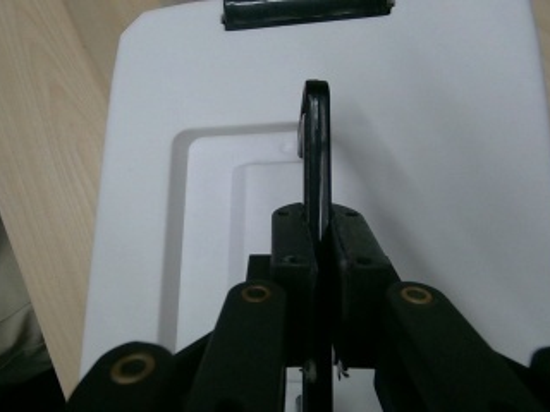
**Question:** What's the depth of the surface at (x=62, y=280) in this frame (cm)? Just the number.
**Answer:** 23.5

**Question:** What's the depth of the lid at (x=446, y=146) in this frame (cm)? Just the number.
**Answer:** 12.4

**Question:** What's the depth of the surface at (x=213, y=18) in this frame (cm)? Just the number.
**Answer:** 15.8

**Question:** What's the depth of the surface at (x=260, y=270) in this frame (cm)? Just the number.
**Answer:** 8.6

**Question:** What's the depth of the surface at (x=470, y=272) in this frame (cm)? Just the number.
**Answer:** 11.0

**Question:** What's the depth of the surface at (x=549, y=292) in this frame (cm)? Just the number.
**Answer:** 10.2

